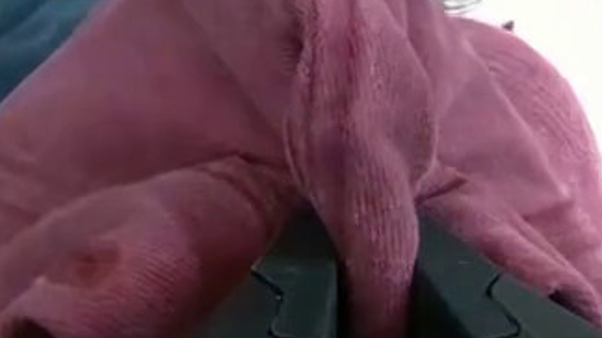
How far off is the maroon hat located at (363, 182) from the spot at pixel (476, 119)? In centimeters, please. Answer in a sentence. Going straight from the spot at pixel (476, 119) to the maroon hat located at (363, 182) covers 4.9 centimetres.
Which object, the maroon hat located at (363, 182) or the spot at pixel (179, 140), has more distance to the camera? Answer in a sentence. Of the maroon hat located at (363, 182) and the spot at pixel (179, 140), the one with the larger depth is the spot at pixel (179, 140).
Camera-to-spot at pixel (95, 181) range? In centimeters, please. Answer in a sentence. From the lens, the spot at pixel (95, 181) is about 11.8 centimetres away.
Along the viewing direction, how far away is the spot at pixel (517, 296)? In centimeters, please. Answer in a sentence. The spot at pixel (517, 296) is at a depth of 6.9 centimetres.
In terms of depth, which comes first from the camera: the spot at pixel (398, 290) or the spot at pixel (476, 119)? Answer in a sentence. Of the spot at pixel (398, 290) and the spot at pixel (476, 119), the one in front from the camera's view is the spot at pixel (398, 290).
